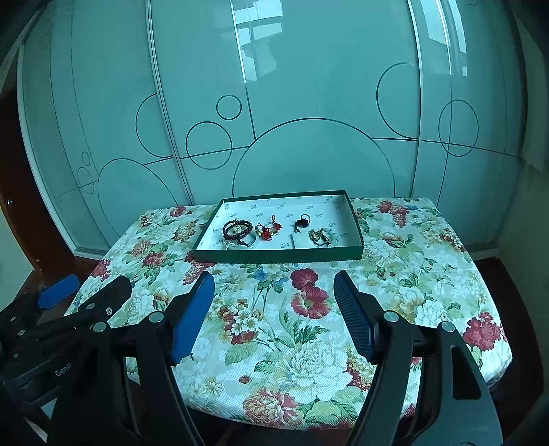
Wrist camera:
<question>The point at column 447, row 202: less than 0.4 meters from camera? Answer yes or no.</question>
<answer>no</answer>
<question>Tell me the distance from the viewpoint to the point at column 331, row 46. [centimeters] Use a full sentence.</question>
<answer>The point at column 331, row 46 appears at a camera distance of 36.6 centimeters.</answer>
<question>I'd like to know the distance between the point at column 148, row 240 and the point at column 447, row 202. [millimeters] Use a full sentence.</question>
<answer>The distance from the point at column 148, row 240 to the point at column 447, row 202 is 995 millimeters.</answer>
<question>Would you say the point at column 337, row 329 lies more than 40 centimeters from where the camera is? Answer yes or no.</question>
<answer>no</answer>
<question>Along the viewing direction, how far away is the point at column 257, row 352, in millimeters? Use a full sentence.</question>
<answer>From the viewpoint of this photo, the point at column 257, row 352 is 252 millimeters away.</answer>
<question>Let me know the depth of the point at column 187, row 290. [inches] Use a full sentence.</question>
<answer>From where the picture was taken, the point at column 187, row 290 is about 14.1 inches away.</answer>
